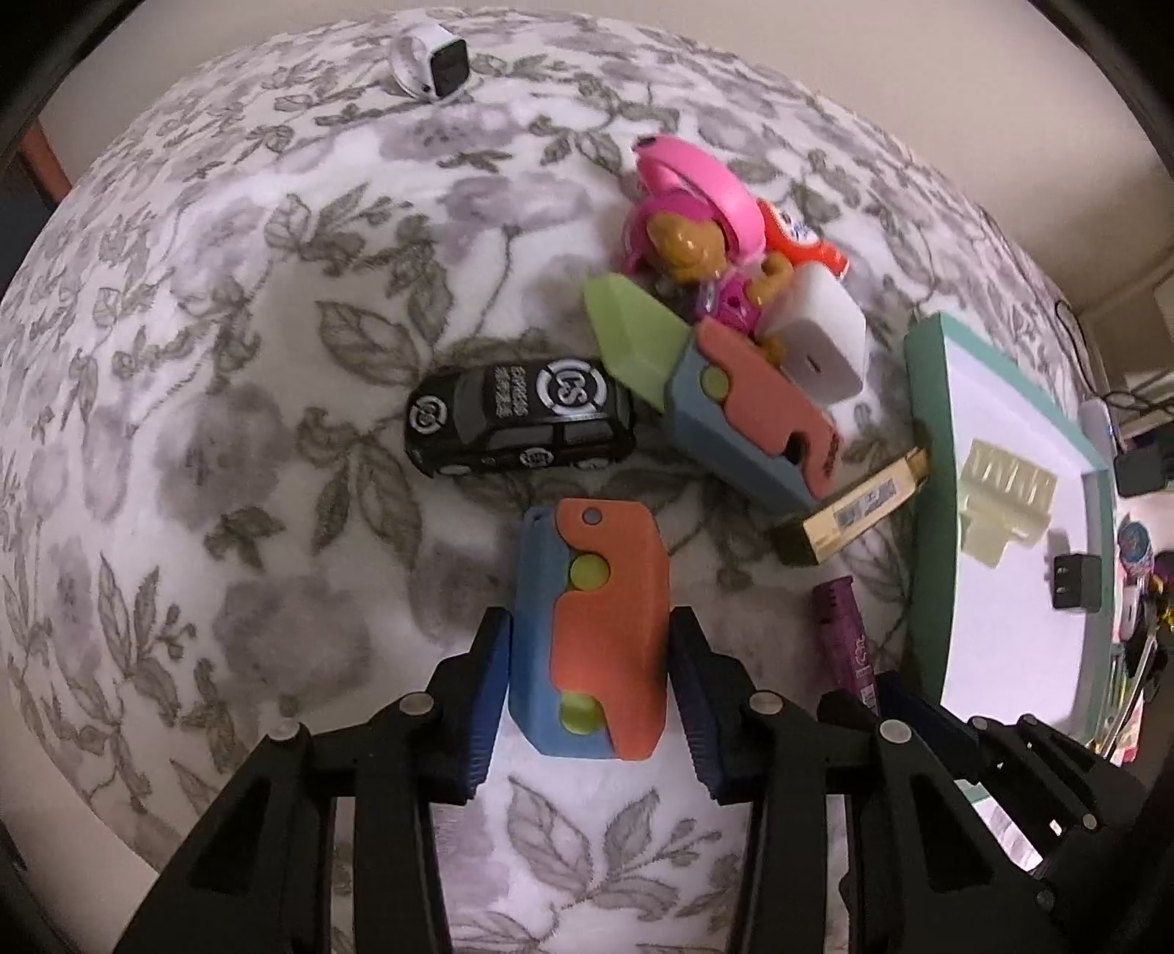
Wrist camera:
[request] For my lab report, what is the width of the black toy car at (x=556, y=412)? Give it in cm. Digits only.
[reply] 3
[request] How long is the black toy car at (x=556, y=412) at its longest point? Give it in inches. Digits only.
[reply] 3
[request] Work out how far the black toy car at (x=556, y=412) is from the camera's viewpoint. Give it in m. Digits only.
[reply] 0.12
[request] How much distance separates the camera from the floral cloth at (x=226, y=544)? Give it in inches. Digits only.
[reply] 5
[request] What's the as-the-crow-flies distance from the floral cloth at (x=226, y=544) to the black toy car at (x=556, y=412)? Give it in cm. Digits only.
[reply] 13
